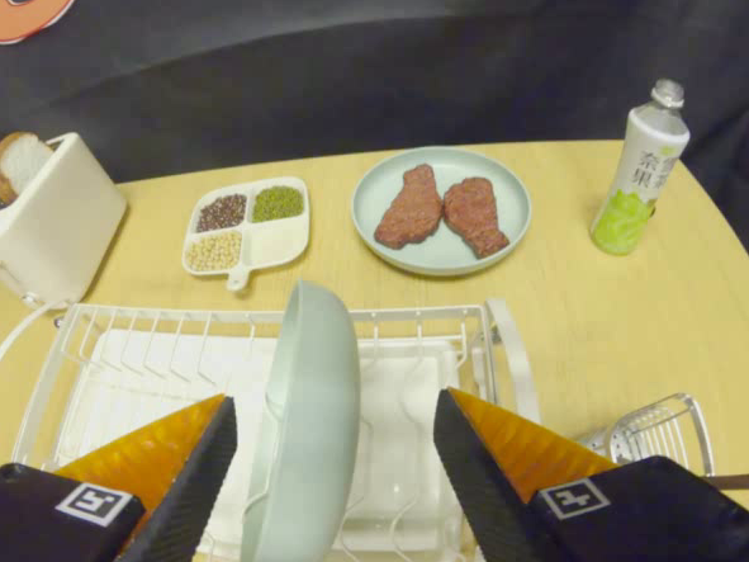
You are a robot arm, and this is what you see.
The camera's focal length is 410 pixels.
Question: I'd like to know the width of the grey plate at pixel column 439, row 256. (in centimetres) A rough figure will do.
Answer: 21 cm

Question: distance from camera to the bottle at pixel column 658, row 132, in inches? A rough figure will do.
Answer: 10 in

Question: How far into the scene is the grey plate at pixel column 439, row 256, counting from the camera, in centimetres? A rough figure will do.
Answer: 42 cm

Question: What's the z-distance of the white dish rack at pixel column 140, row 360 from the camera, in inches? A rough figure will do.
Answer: 14 in

